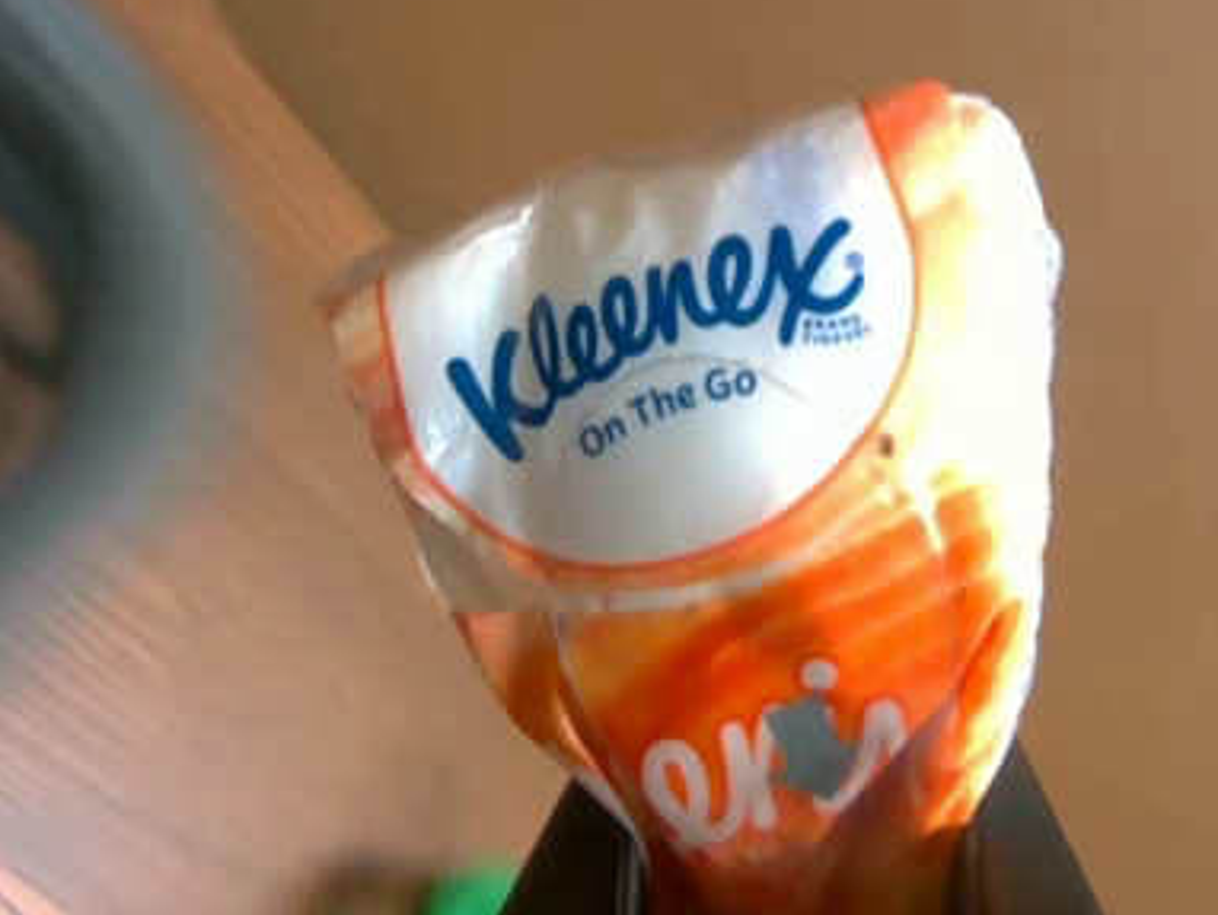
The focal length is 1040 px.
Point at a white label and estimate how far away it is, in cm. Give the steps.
Position in the image: (652, 329)
Edges: (408, 416), (914, 297)
Size in pixels = √((914 - 408)² + (416 - 297)²) = 520 px
Physical size ≈ 3.8 cm
Depth = focal length × physical size / size in pixels = 1040 × 3.8 / 520 = 7.6 cm
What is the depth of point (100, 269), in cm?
47.6
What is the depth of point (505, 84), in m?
0.585
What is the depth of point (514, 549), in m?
0.074
